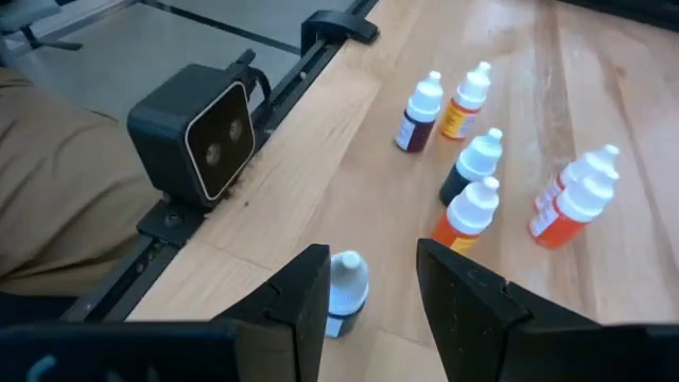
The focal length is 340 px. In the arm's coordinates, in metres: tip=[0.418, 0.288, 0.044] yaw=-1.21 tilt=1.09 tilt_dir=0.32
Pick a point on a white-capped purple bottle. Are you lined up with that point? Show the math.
White-capped purple bottle: pixel (347, 289)
Where the gripper would land if lowered vertically: (357, 308)
Gap right in the picture: about -0.008 m
Gap up in the picture: about -0.008 m (measured in the arm's xy plane; from this camera angle, the point appears above the landing spot)
Picture right, in the arm's axes = (cos(yaw), sin(yaw)) = (cos(-1.21), sin(-1.21)) = (0.353, -0.936)
Picture up, in the arm's axes = (-sin(yaw), cos(yaw)) = (0.936, 0.353)
Move = gap right * picture right + gap up * picture up = -0.008 * (0.353, -0.936) + (-0.008) * (0.936, 0.353) = (-0.010, 0.005) m
Goal = tip + move = (0.418, 0.288) + (-0.010, 0.005) = (0.408, 0.293) m
Length of the move = sqrt((-0.010)^2 + 0.005^2) = 0.011 m
Lined up (within 0.02 m)? 0.011 < 0.02, so yes
